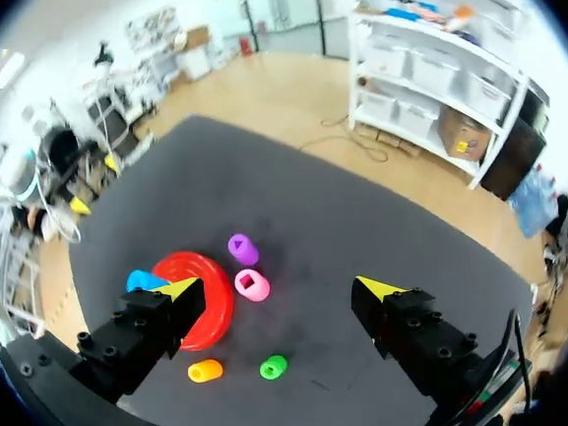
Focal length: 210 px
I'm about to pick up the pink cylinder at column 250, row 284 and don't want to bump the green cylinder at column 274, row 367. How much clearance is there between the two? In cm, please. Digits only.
8
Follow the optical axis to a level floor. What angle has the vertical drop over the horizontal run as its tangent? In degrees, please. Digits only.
58
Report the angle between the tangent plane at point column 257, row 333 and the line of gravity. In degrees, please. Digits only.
90
